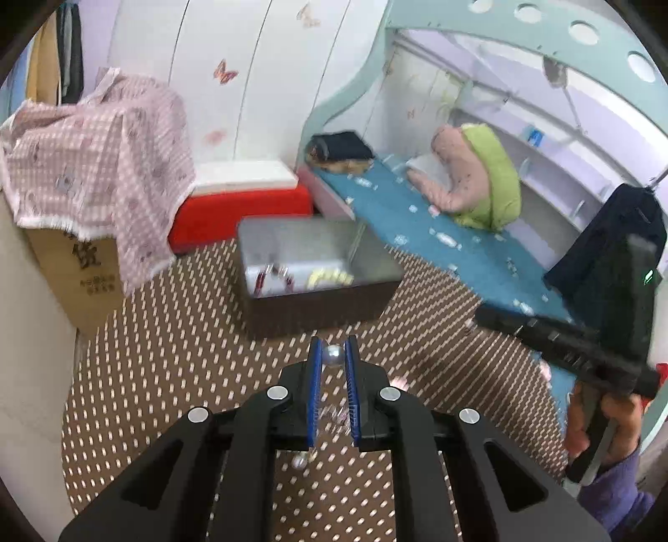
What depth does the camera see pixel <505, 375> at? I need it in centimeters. Around 26.6 centimeters
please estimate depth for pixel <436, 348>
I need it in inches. Around 10.8 inches
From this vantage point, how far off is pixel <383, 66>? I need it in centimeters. Around 115.8 centimeters
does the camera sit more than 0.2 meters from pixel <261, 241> Yes
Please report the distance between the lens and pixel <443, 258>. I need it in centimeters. Around 98.6 centimeters
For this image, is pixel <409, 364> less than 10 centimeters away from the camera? No
